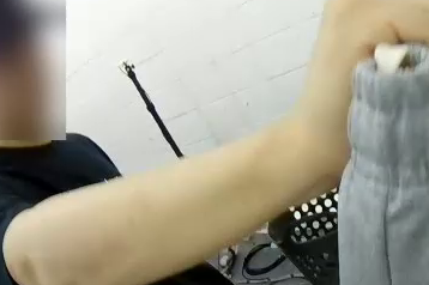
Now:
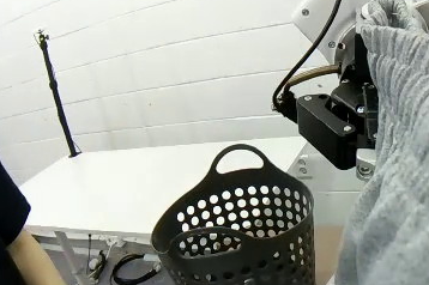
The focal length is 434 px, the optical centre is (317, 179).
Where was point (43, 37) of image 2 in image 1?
[129, 67]
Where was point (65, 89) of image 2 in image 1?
[163, 107]
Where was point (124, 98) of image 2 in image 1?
[221, 103]
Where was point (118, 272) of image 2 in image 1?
[249, 263]
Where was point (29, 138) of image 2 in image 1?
[139, 159]
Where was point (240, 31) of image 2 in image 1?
[314, 17]
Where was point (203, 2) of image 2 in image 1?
out of view
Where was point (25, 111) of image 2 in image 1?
[130, 136]
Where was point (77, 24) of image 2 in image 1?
[158, 46]
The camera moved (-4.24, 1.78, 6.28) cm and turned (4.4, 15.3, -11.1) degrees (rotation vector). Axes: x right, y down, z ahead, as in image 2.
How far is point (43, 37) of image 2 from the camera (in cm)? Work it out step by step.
In image 1: (129, 67)
Lens distortion: too large to triangulate
Depth ≈ 147.6 cm
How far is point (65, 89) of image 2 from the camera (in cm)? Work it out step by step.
In image 1: (163, 107)
Lens distortion: too large to triangulate
Depth ≈ 200.7 cm
